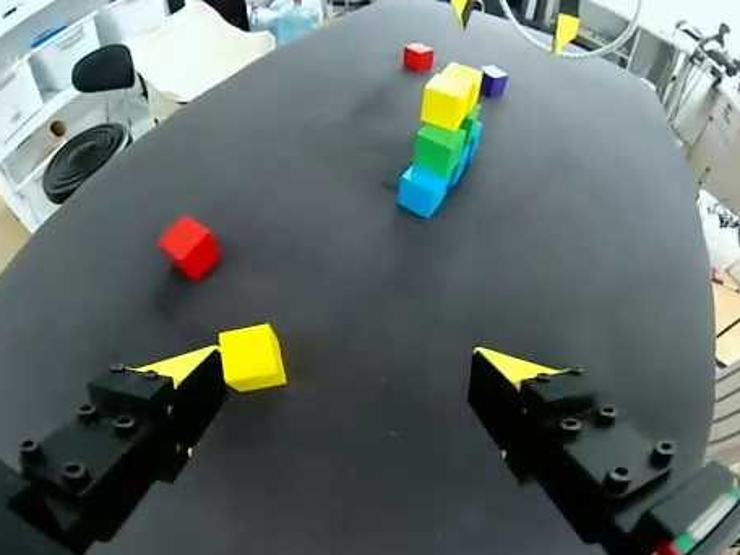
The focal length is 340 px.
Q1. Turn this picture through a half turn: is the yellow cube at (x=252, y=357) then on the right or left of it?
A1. right

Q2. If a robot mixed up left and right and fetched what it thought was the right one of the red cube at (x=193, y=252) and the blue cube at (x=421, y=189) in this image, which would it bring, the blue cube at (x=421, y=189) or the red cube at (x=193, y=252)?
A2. the red cube

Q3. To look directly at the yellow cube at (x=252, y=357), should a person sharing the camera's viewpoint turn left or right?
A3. left

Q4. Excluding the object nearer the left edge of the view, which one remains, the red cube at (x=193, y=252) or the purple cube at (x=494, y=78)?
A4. the purple cube

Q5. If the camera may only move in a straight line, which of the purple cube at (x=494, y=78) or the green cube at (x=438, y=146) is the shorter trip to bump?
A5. the green cube

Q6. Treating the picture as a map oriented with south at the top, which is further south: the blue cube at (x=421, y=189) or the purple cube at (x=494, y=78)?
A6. the purple cube

